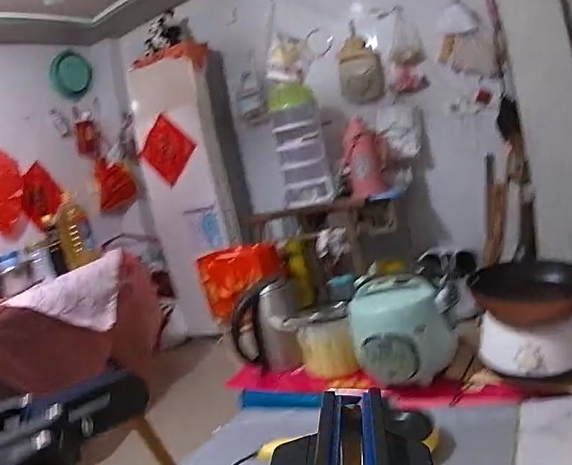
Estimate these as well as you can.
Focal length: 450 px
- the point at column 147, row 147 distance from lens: 261 cm.
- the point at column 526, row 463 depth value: 51 cm.
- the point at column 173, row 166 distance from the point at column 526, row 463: 239 cm.
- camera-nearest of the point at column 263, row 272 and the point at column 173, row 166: The point at column 263, row 272.
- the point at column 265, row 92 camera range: 254 cm.
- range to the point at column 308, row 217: 224 cm.
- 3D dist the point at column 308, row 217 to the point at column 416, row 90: 88 cm.
